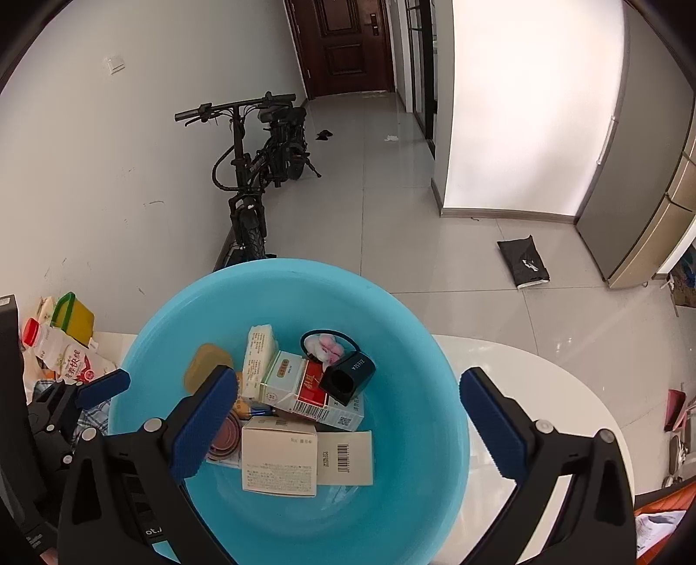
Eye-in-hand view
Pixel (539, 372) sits 0.246 metres from the camera.
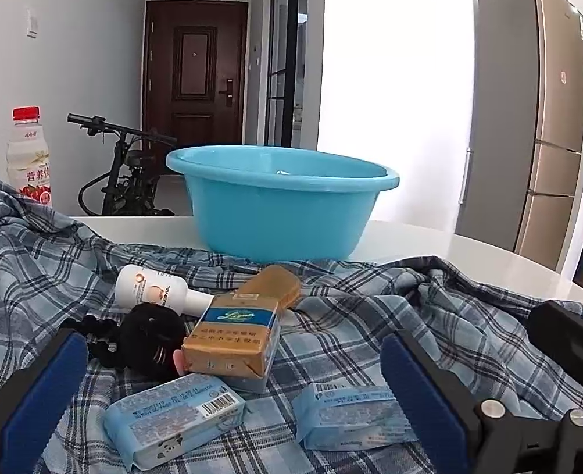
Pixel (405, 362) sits 0.098 metres from the camera.
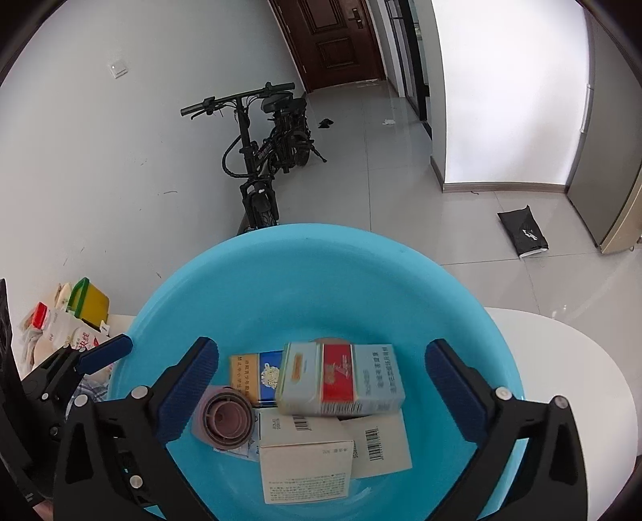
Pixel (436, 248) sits 1.078 metres from the camera.
